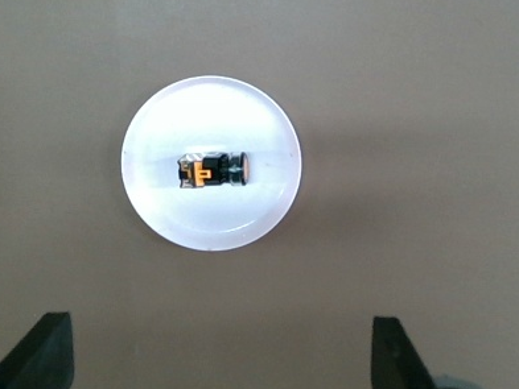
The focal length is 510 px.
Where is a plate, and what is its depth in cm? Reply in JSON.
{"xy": [209, 114], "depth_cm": 53.1}
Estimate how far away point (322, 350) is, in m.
0.582
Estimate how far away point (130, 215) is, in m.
0.551
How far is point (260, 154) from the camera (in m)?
0.539
